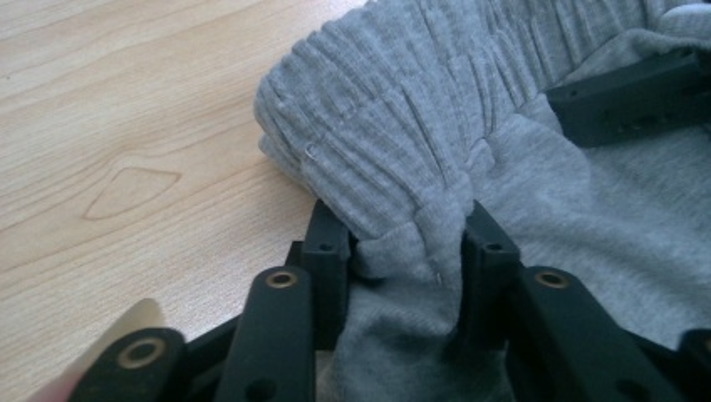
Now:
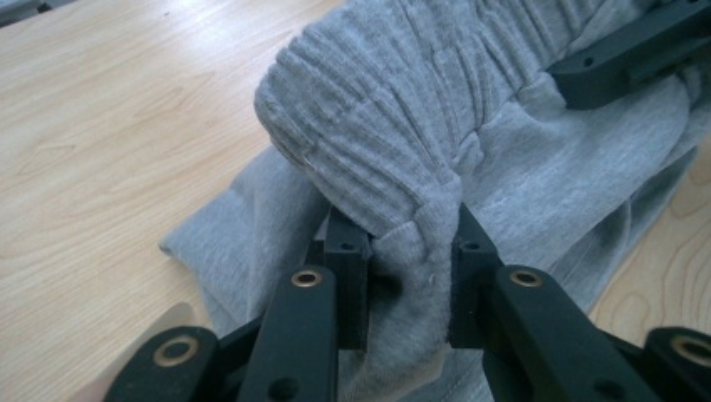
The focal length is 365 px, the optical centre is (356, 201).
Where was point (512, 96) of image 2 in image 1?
moved
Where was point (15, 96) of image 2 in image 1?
[85, 33]
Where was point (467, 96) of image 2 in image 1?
moved
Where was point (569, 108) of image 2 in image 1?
moved
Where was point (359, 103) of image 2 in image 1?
moved
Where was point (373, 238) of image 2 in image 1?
moved
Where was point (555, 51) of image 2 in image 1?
moved
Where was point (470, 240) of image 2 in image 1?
on the gripper
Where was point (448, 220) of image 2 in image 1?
moved
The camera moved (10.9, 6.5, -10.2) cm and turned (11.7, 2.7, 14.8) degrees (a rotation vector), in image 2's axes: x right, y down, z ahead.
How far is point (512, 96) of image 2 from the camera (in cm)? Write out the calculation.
In image 1: it moved, so can't triangulate
Estimated depth: about 10.7 cm
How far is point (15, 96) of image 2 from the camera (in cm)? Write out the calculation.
In image 1: (85, 33)
Lens distortion: small
Without the rotation = (85, 33) rotated by (-11.7, -2.7, -14.8) degrees = (48, 185)
Parallax in y = 185 - 96 = 89 px
Pixels from centre = 185 - 201 = -16 px
Depth = (focal length * move down - pixels from centre * move ahead) / parallax = (365 * 6.5 - (-16) * (-10.2)) / 89 = (2372.5 - 163.2) / 89 = 2209.3 / 89 = 24.8 cm
